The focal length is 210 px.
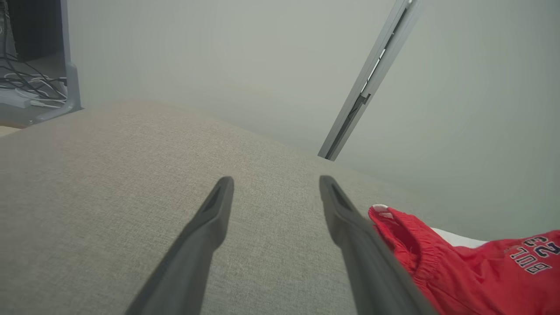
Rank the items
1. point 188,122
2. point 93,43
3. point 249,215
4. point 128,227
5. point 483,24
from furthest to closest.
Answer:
point 93,43
point 483,24
point 188,122
point 249,215
point 128,227

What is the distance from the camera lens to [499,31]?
545 millimetres

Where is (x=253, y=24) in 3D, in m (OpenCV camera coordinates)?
(-0.076, -0.422, 0.617)

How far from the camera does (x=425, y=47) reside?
23.50 inches

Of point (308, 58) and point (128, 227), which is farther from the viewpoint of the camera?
point (308, 58)

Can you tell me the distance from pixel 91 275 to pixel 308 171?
31.4cm

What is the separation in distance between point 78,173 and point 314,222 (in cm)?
27.5

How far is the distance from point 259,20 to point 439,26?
50.2 cm

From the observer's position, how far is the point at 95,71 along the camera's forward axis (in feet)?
2.478

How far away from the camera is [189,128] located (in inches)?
15.18

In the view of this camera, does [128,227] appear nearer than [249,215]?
Yes

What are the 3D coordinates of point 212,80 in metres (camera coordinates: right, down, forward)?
(-0.225, -0.295, 0.716)

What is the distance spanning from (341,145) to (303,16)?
424mm

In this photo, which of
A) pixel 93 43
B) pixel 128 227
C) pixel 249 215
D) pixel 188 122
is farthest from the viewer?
pixel 93 43

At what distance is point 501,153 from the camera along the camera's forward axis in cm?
69.9

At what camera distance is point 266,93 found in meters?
0.713

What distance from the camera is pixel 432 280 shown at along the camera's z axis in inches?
8.08

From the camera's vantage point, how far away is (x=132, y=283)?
6.34 inches

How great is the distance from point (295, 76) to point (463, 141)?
606 millimetres

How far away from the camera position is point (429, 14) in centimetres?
55.7

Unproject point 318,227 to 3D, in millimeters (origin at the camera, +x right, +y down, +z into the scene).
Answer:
(49, 75, 269)

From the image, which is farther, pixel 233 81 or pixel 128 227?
pixel 233 81

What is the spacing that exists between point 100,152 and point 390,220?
37.5cm
